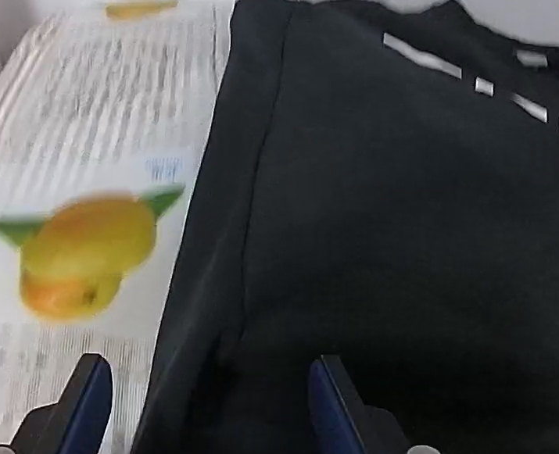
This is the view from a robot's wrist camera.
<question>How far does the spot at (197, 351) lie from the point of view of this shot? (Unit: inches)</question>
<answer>I'd say 5.6 in.</answer>
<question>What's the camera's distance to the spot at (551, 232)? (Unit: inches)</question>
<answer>I'd estimate 8.9 in.</answer>
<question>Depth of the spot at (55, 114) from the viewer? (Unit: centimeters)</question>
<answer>I'd estimate 23.9 cm.</answer>
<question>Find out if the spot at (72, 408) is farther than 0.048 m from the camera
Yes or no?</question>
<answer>Yes.</answer>
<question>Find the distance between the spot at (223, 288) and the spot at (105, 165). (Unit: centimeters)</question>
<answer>10.1 cm or so.</answer>
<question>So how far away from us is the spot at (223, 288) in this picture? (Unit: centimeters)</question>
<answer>It's roughly 15.5 cm from the lens.</answer>
